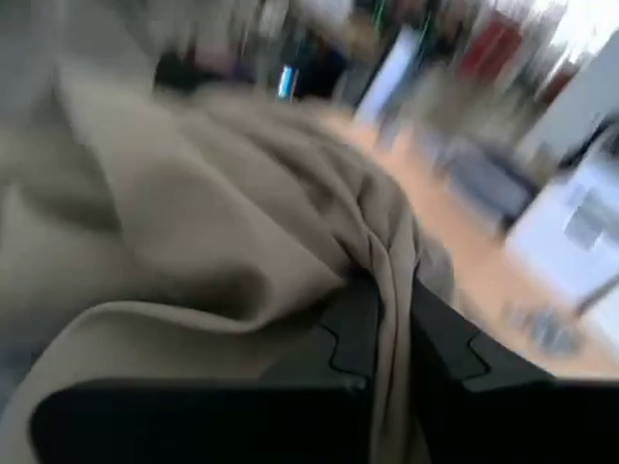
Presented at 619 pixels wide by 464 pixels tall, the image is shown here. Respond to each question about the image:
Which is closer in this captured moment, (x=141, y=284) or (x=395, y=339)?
(x=395, y=339)

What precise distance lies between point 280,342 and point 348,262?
0.087 feet

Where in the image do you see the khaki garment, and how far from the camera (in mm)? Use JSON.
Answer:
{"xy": [379, 259], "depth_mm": 95}

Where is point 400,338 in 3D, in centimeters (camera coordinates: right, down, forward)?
(1.8, 2.1, 8.3)

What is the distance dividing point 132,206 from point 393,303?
0.247ft

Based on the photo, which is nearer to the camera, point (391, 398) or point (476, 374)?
point (476, 374)

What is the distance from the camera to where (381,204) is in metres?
0.104

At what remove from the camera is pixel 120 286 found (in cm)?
12.4

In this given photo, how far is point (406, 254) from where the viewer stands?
0.097 meters

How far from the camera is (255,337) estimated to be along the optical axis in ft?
0.350

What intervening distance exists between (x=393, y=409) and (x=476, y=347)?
2.4cm

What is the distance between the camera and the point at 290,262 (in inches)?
4.05

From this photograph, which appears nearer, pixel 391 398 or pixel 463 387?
pixel 463 387

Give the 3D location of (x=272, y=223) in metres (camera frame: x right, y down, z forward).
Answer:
(-0.009, -0.002, 0.108)

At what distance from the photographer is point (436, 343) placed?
2.63 inches

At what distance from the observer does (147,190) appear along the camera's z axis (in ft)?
0.382

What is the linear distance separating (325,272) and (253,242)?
1.9cm

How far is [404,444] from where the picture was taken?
0.259ft
